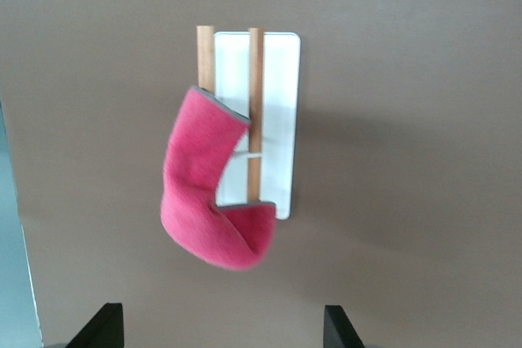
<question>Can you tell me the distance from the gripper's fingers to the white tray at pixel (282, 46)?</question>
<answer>32.5 cm</answer>
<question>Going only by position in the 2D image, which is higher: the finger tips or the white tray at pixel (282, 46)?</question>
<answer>the white tray at pixel (282, 46)</answer>
